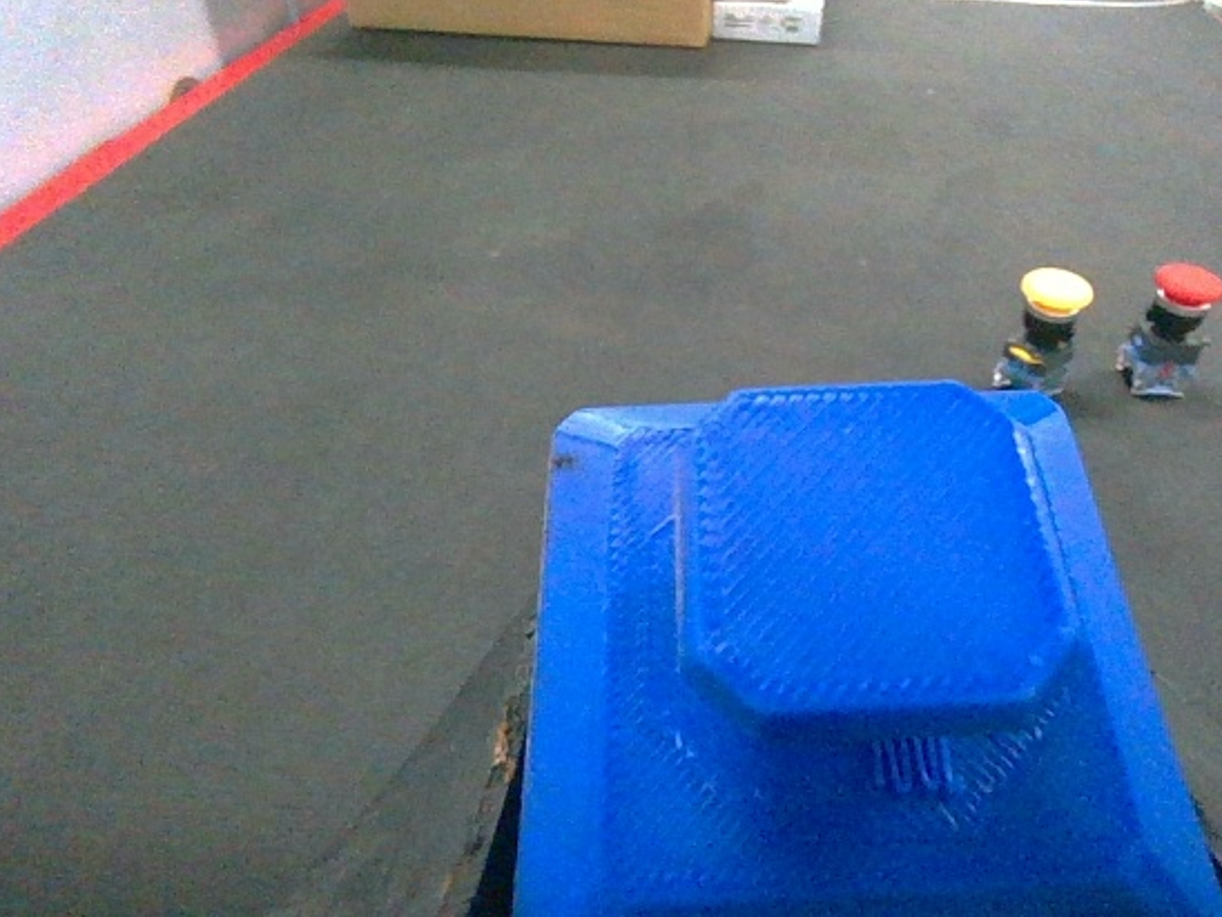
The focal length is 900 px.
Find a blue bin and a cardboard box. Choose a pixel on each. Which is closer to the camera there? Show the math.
Blue bin: pixel (846, 681), depth: about 6.1 cm
Cardboard box: pixel (761, 23), depth: about 116.7 cm
Compare the depths: 6.1 < 116.7
Closer to the camera: blue bin
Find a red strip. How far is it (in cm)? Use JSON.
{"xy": [88, 170], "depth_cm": 80.9}
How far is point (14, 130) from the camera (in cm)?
75.2
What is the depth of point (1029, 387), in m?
0.539
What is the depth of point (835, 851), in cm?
6.2
